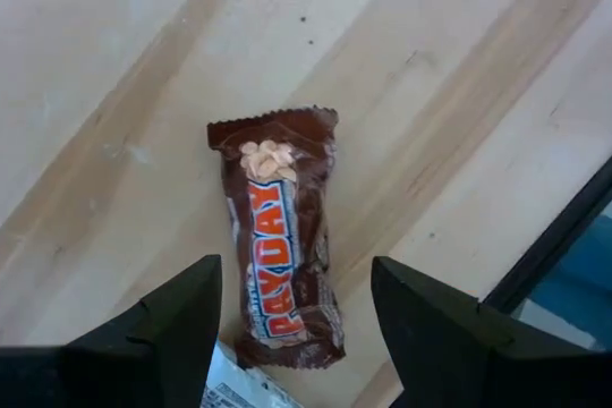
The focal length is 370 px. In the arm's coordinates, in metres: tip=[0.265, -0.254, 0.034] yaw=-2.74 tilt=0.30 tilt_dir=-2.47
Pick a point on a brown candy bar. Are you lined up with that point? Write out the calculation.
Brown candy bar: pixel (279, 255)
Spot straight below the gripper: (285, 256)
Offset right in the image: about -0.002 m
Offset up in the image: about 0.001 m
Image right, in the arm's axes = (cos(yaw), sin(yaw)) = (cos(-2.74), sin(-2.74)) = (-0.920, -0.391)
Image up, in the arm's axes = (-sin(yaw), cos(yaw)) = (0.391, -0.920)
Move = offset right * image right + offset up * image up = -0.002 * (-0.920, -0.391) + 0.001 * (0.391, -0.920) = (0.002, 0.000) m
Goal = tip + move = (0.265, -0.254) + (0.002, 0.000) = (0.267, -0.254) m
Length of the move = sqrt(0.002^2 + 0.000^2) = 0.002 m
Lined up (within 0.02 m)? 0.002 < 0.02, so yes
